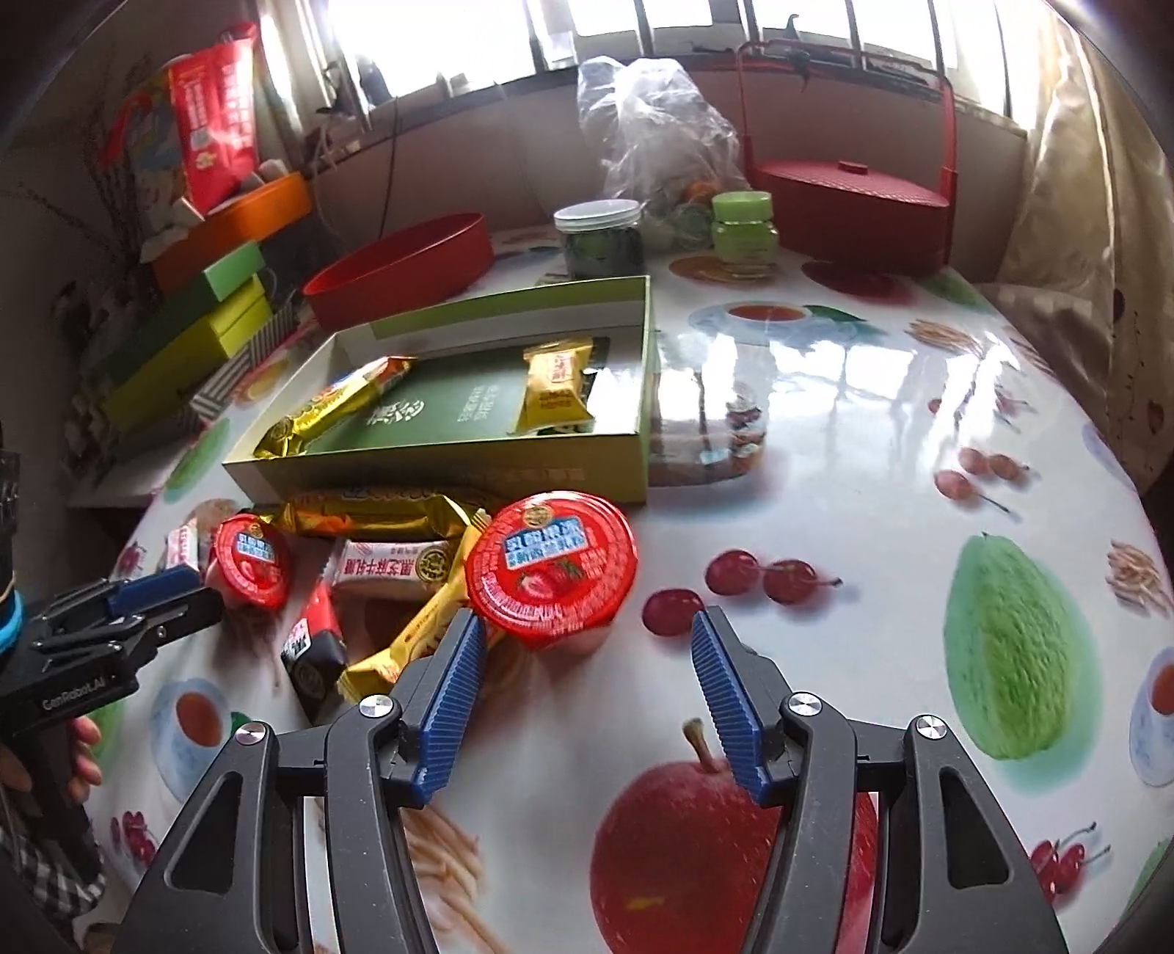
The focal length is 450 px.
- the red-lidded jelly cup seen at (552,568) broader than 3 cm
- Yes.
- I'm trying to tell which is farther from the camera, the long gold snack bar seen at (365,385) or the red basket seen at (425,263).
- The red basket.
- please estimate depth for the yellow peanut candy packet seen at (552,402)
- 20.1 cm.
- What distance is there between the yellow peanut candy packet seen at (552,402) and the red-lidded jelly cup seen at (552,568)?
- 10.5 cm.
